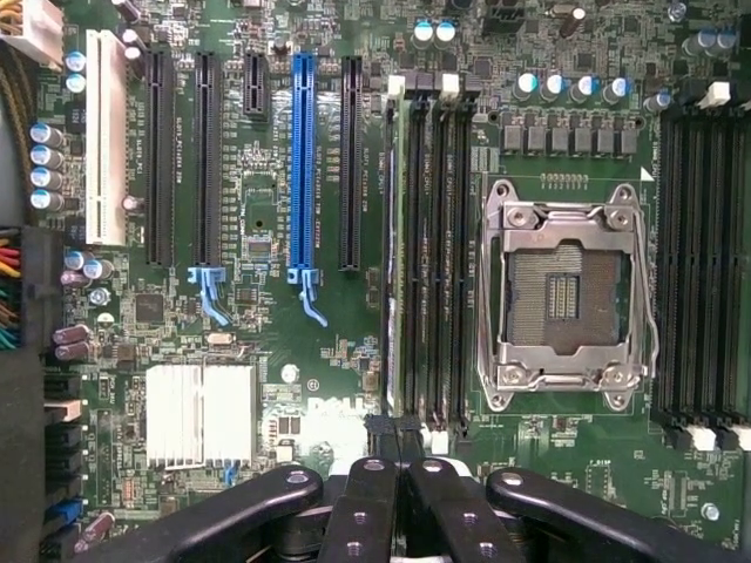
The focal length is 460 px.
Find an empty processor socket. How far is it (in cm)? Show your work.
Pixel: (568, 293)
Endpoints: (567, 202), (567, 391)
Span in pixels = 391 − 202 = 189 px
Real span ≈ 8.4 cm
Distance from the camera = focal length × real span / span in pixels = 460 × 8.4 / 189 = 20.4 cm
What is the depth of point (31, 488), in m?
0.171
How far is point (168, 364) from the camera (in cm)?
20.2
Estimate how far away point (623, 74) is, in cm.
20.6
